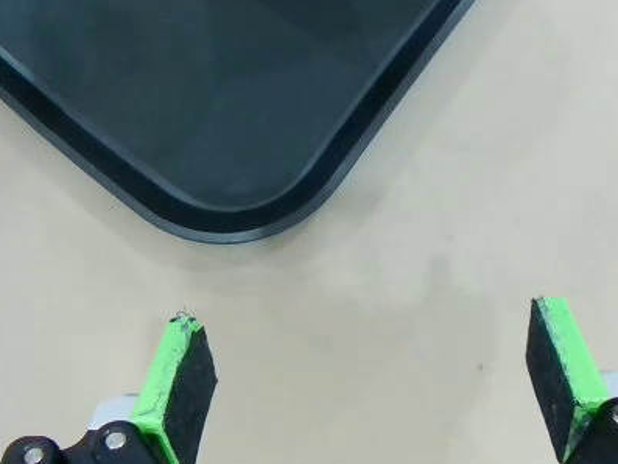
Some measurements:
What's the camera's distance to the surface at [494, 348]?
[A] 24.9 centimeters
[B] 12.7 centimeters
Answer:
A
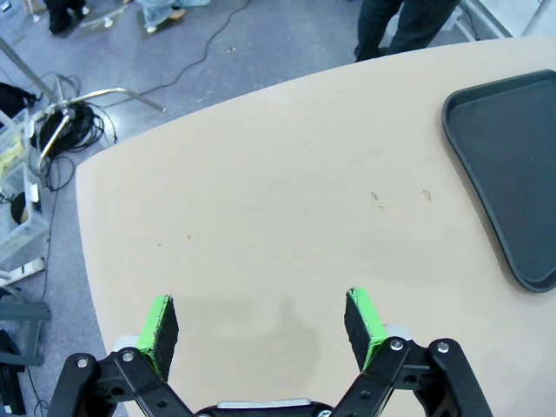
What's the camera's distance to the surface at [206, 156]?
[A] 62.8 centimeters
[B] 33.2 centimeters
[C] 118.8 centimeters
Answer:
B
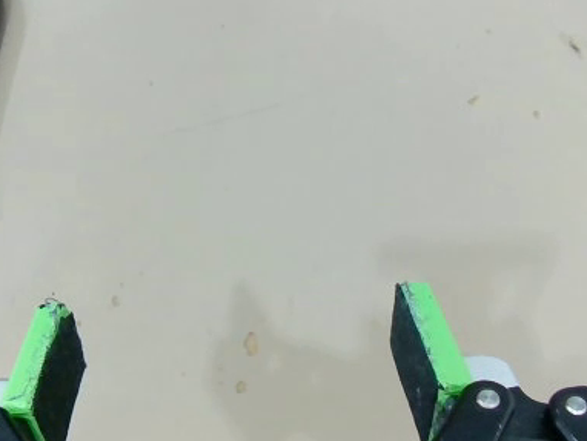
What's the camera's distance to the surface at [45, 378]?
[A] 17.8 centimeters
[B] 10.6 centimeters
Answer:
B
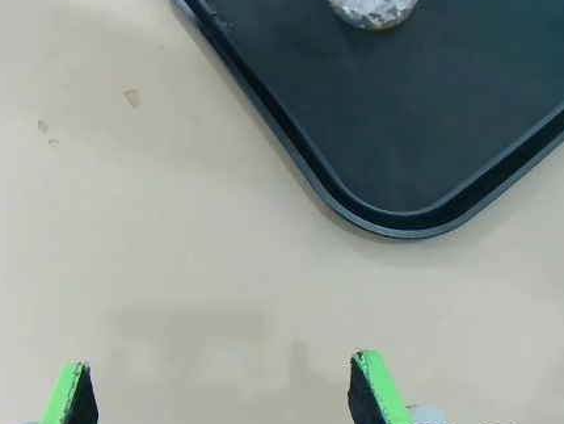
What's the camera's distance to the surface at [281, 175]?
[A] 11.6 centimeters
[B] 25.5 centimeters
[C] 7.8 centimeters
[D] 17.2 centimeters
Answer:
B
